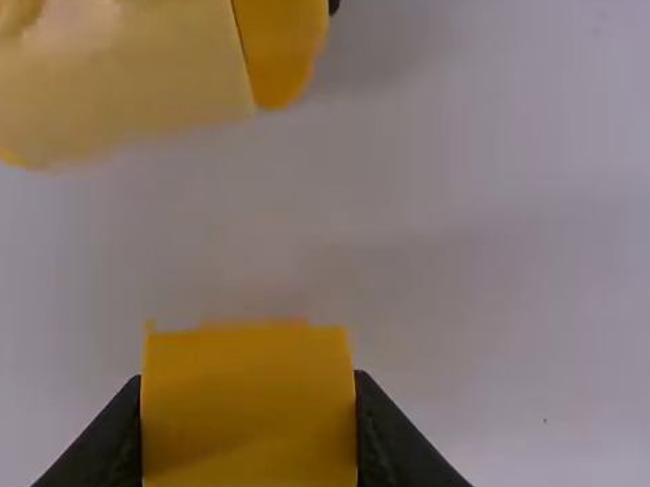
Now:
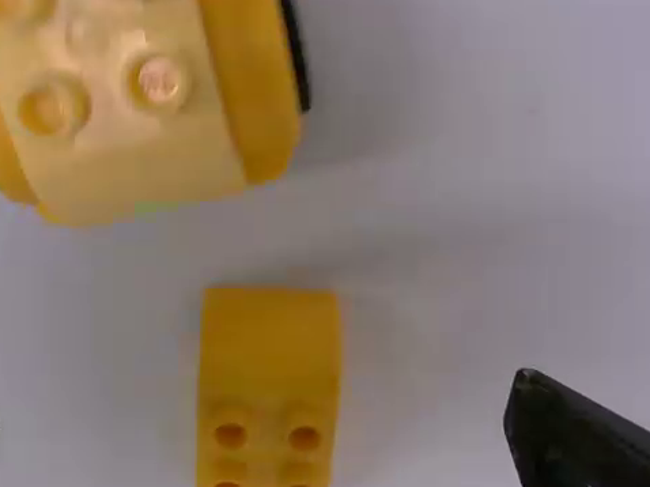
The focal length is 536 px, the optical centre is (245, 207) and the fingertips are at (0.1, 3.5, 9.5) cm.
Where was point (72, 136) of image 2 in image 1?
[18, 31]
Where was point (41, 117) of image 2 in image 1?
out of view
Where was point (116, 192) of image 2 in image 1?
[85, 110]
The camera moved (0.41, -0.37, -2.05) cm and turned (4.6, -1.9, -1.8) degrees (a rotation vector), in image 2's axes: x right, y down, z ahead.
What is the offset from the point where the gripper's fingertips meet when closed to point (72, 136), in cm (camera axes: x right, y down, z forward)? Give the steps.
Match in image 1: (18, 31)
Lens distortion: small
With the camera's turn undone = (18, 31) rotated by (-4.6, 1.9, 1.8) degrees = (48, 73)
Disparity in y = 73 - 136 = -63 px
Pixels from centre = 73 - 207 = -134 px
Depth = (focal length · move down - pixels from centre · move ahead) / disparity = (536 · (-0.37) - (-134) · (-2.05)) / (-63) = (-198.32 - 274.7) / (-63) = -473.02 / (-63) = 7.5 cm
Right of the camera = (x - centre x) · depth / focal length = (72 - 245) · 7.5 / 536 = -2.4 cm
Down from the camera = (y - centre y) · depth / focal length = (136 - 207) · 7.5 / 536 = -1.0 cm
Offset = (right, down, depth) - fingertips = (-2.4, -1.0, 7.5) - (0.1, 3.5, 9.5) = (-2.5, -4.5, -2.0) cm
Is that point where the fingertips would close? no
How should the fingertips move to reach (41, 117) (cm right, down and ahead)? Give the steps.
Match in image 1: out of view, so can't triangulate
Depth ≈ 7.6 cm
Right of the camera = (x - centre x) · depth / focal length = (41 - 245) · 7.6 / 536 = -2.9 cm
Down from the camera = (y - centre y) · depth / focal length = (117 - 207) · 7.6 / 536 = -1.3 cm
Offset = (right, down, depth) - fingertips = (-2.9, -1.3, 7.6) - (0.1, 3.5, 9.5) = (-3.0, -4.8, -1.9) cm
Is that point where the fingertips would close? no
